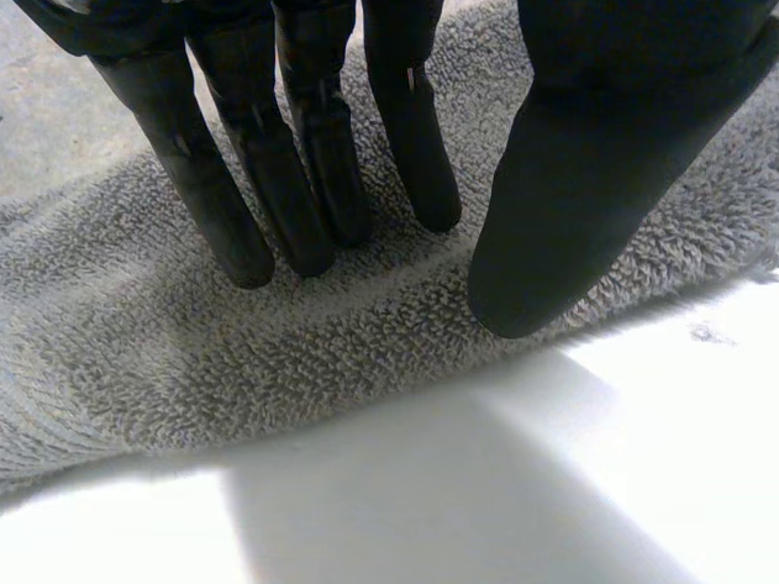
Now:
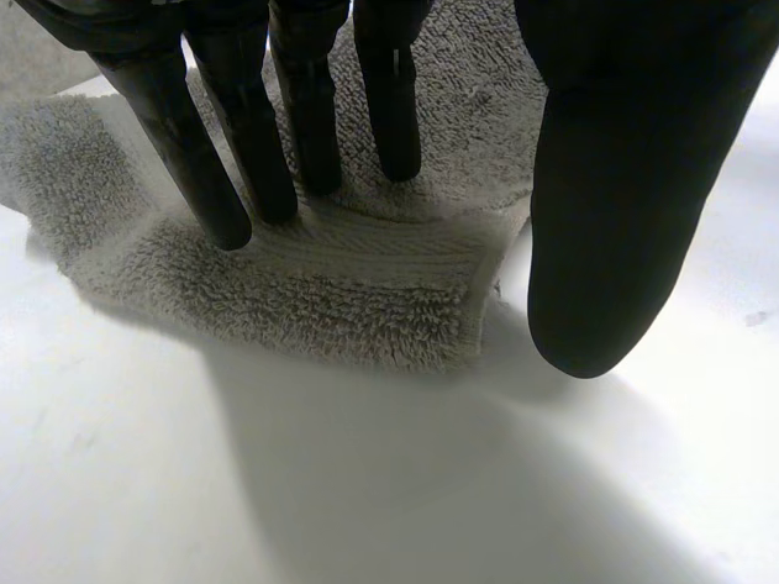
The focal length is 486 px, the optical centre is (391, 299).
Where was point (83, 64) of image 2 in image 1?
[73, 173]
